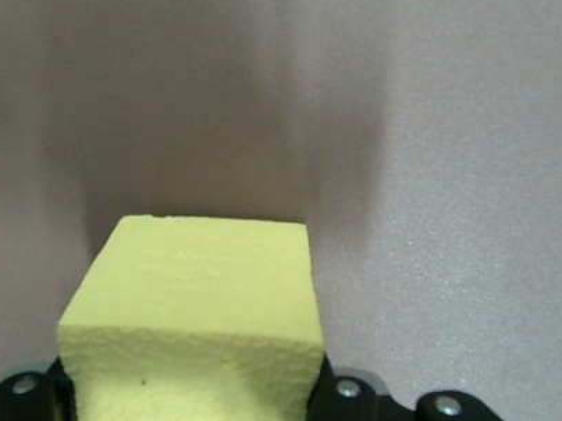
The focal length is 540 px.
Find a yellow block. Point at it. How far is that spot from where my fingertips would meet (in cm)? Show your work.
Where the fingertips would meet: at (201, 357), depth ~ 16.4 cm
Yellow block: at (192, 342), depth ~ 11.3 cm
Ahead = object depth - fingertip depth = 11.3 - 16.4 = -5.1 cm
Right of the fingertips ~ 0.1 cm
Down from the fingertips ~ -2.3 cm
Straight-line distance = sqrt(ahead**2 + right**2 + down**2) = sqrt((-5.1)**2 + 0.1**2 + (-2.3)**2) = 5.6 cm
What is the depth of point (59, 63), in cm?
17.0
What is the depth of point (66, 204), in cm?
18.1
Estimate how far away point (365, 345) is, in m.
0.176
